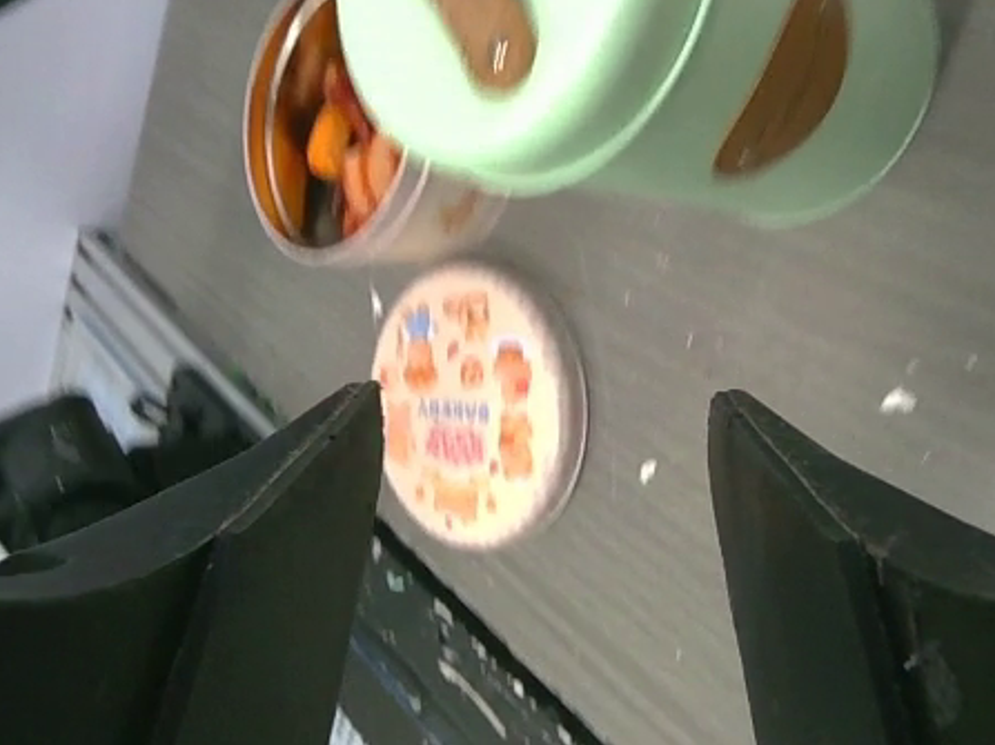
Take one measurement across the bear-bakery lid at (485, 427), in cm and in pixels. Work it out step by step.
Real size ≈ 12.8 cm
Edge pixels: (466, 264), (499, 545)
Apparent size = √((499 - 466)² + (545 - 264)²) = 283 px
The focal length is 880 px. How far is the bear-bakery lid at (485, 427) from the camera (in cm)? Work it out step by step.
Depth = focal length × real size / apparent size = 880 × 12.8 / 283 = 39.8 cm
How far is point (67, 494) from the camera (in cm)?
43.5
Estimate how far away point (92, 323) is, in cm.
71.3
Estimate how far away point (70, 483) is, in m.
0.44
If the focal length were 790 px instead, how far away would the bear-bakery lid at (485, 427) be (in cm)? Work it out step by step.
Depth = focal length × real size / apparent size = 790 × 12.8 / 283 = 35.7 cm
